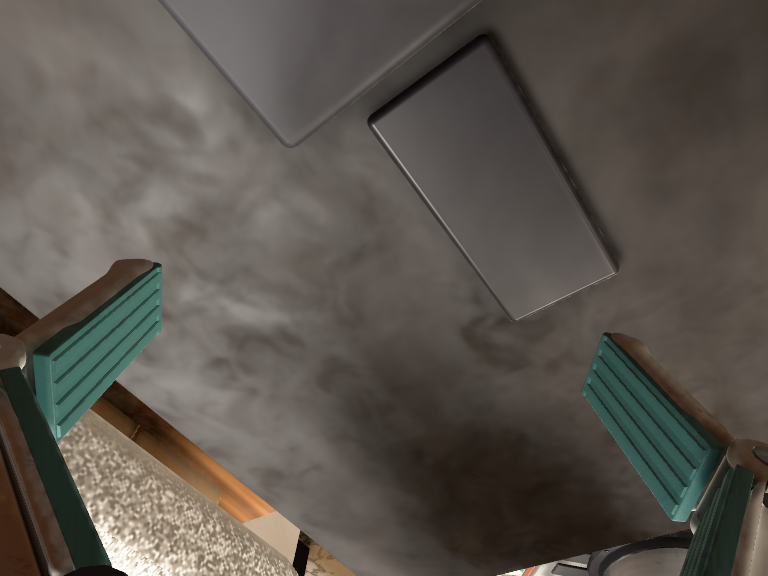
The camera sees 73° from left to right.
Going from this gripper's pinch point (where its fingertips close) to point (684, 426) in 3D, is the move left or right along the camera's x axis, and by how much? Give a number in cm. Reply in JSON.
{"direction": "right", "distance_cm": 7.5}

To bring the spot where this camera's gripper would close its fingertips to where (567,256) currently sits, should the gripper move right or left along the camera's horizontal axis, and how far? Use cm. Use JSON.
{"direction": "right", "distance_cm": 8.7}

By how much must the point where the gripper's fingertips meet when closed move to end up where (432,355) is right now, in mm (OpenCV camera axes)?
(28, 25, 124)

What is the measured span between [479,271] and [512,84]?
0.088 meters

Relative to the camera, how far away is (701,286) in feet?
0.842

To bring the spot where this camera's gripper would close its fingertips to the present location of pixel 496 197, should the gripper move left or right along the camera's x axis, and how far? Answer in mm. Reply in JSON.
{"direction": "right", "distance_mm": 50}

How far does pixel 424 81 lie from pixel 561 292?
0.400 ft

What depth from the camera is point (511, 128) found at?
21.3 centimetres

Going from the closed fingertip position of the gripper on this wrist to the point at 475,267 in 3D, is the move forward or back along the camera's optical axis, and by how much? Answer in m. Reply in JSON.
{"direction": "forward", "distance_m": 0.080}

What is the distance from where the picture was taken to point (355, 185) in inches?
9.47

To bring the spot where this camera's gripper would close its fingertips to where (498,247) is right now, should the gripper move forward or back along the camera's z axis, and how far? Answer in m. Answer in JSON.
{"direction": "forward", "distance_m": 0.072}

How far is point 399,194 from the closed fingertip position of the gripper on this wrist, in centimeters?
9.1

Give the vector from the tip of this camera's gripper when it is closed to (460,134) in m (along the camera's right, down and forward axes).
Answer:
(0.032, -0.078, 0.044)

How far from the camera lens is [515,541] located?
395 millimetres

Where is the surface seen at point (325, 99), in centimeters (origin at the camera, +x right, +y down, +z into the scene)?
(-2.3, -7.3, 19.8)

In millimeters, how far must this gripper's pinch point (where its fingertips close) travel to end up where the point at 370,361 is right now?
134

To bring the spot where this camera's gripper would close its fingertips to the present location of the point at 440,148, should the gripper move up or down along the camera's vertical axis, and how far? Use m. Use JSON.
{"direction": "up", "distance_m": 0.074}

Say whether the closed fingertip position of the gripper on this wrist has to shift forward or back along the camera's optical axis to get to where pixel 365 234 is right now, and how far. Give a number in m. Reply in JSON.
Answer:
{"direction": "forward", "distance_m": 0.083}

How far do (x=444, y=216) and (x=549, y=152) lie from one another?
5.2 centimetres

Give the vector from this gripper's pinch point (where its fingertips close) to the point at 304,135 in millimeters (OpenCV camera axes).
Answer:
(-32, -76, 36)
